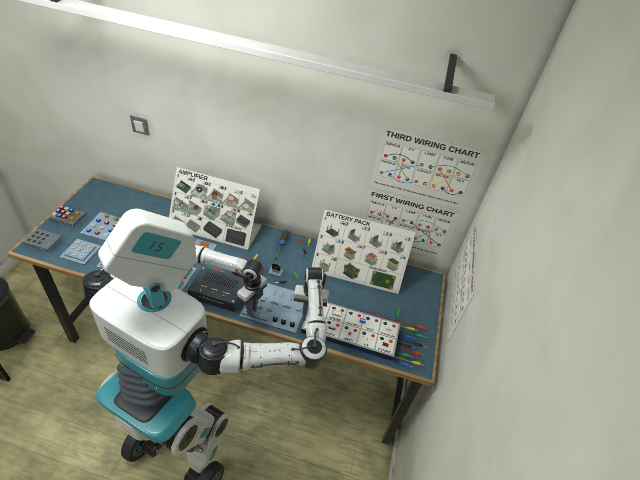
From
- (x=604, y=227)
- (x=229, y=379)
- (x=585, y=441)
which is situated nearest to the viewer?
(x=585, y=441)

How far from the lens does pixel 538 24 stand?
1.466 meters

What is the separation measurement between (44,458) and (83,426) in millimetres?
203

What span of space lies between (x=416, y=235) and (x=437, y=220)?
136mm

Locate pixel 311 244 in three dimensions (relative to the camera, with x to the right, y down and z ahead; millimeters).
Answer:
(-42, 22, 2298)

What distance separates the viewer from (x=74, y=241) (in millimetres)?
2131

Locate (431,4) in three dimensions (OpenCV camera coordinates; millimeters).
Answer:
(366, -773, 1511)

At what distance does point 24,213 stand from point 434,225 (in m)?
2.531

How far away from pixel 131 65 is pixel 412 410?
6.664 ft

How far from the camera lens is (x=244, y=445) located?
234.8 centimetres

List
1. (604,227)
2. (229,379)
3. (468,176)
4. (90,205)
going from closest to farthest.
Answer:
(604,227) < (468,176) < (90,205) < (229,379)

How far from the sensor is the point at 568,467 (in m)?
0.730

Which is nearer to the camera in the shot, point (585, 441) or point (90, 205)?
point (585, 441)

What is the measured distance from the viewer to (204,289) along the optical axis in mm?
1944

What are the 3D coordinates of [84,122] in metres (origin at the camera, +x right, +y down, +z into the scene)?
(-1.160, -0.579, 2.266)

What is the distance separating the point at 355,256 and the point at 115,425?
1.505 meters

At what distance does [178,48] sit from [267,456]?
1948 mm

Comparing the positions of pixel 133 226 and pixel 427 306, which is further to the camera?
pixel 427 306

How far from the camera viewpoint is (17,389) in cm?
242.2

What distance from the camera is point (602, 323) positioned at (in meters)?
0.747

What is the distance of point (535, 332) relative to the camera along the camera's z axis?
1.007 metres

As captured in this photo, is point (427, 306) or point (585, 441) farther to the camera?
point (427, 306)

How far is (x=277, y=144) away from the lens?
204.3 cm
